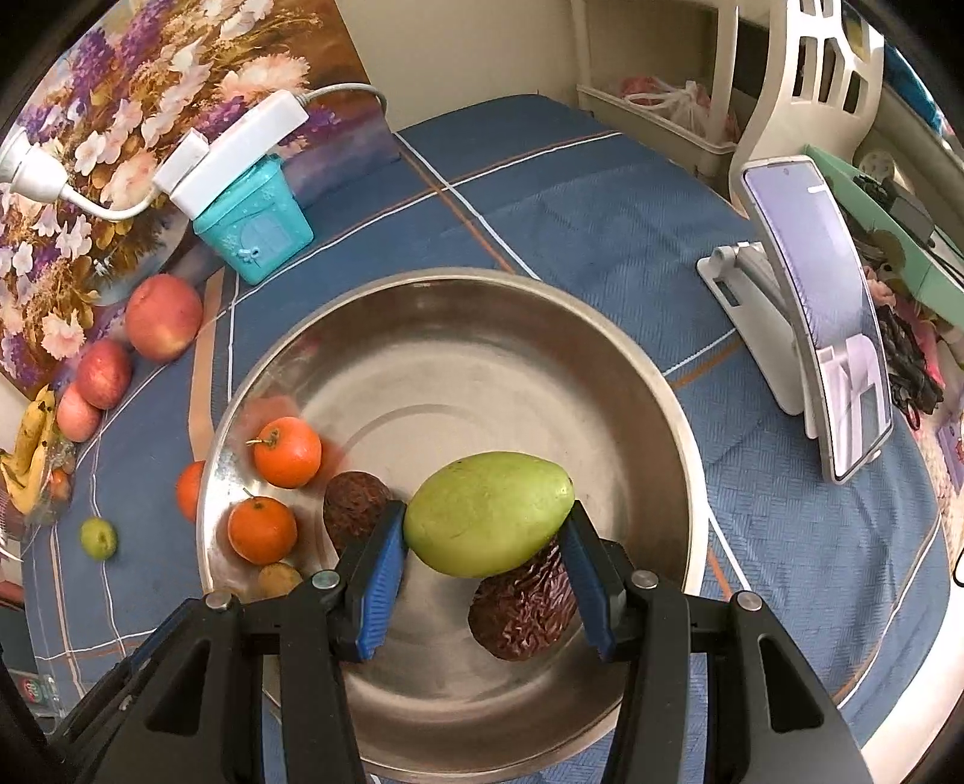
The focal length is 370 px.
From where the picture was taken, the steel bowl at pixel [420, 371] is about 18.5 cm away.
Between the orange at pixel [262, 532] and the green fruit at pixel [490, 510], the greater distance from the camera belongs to the orange.
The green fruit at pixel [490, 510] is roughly 3.5 cm across.
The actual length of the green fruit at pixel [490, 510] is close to 5.2 cm.
